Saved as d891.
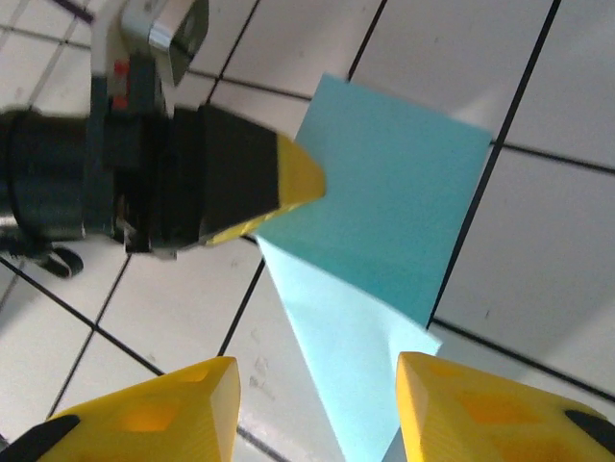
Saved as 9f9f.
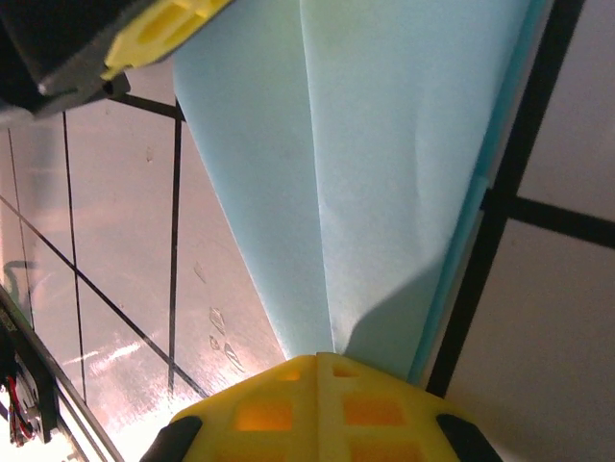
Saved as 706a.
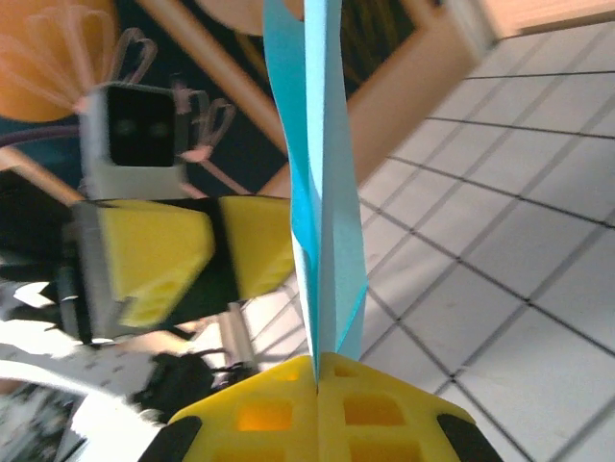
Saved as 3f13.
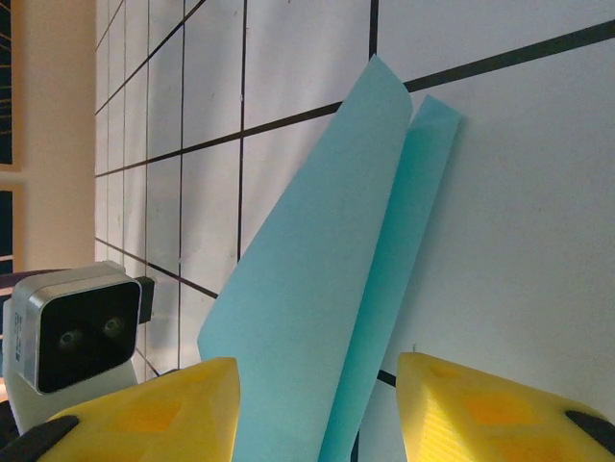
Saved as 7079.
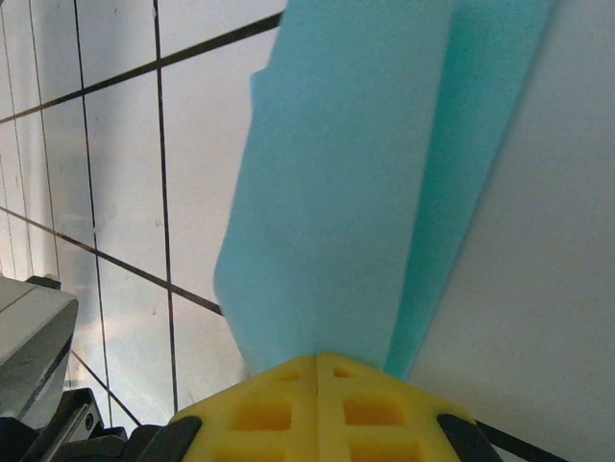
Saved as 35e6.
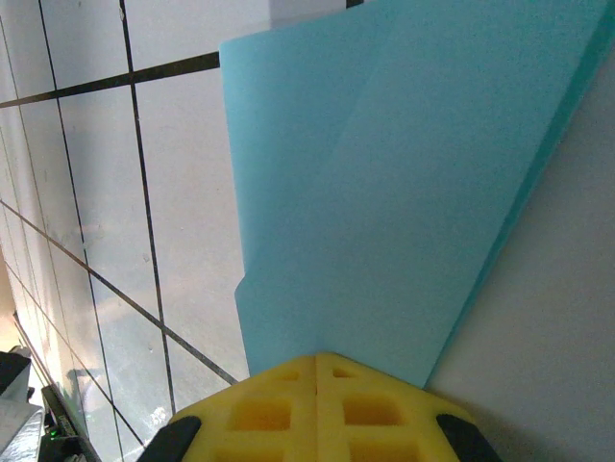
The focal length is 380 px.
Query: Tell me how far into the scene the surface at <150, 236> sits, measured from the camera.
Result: 15.1cm
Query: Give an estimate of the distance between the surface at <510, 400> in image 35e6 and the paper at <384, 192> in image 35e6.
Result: 4.1cm
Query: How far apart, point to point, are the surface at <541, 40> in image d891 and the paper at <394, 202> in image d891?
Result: 12.1cm
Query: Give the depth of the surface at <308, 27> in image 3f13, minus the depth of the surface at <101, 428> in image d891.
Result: 10.6cm
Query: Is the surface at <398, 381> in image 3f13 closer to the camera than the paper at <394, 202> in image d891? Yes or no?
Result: yes
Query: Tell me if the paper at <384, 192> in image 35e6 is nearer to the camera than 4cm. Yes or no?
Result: no
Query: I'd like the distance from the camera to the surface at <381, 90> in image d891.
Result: 23.4cm
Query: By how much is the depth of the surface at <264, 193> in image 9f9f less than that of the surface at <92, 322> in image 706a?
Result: 8.3cm
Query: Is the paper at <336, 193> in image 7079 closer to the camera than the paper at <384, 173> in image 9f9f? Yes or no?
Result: no
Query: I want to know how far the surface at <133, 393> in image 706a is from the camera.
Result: 41.2cm
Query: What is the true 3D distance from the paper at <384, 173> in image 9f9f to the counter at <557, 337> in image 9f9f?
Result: 4.1cm
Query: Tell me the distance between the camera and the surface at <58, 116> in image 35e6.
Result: 20.7cm
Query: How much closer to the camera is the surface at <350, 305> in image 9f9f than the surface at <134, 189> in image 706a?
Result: 11.7cm
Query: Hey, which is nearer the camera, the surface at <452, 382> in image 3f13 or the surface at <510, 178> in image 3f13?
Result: the surface at <452, 382> in image 3f13
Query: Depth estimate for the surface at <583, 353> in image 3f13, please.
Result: 8.7cm
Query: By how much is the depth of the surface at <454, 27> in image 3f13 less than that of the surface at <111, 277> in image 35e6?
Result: 8.8cm
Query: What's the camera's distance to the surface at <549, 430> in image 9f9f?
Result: 6.7cm
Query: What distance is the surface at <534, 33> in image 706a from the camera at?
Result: 64.0cm
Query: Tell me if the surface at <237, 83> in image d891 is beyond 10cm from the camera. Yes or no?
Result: yes
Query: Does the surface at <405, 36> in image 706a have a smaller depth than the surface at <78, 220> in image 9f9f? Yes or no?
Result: no
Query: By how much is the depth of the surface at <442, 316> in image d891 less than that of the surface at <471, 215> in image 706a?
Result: 28.0cm
